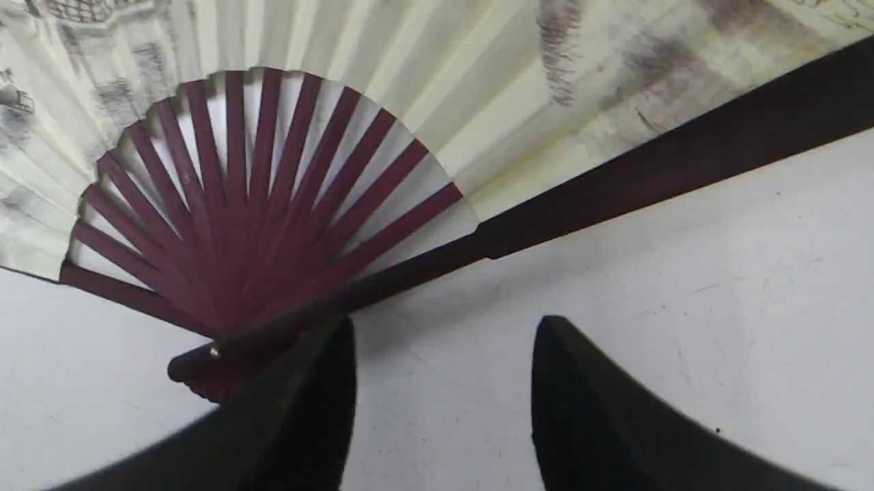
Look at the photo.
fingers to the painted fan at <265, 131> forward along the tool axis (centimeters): 14.4
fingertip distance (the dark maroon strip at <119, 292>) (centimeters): 22.3
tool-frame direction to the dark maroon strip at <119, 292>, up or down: down
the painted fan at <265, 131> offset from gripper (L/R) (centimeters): 7.1 to the left
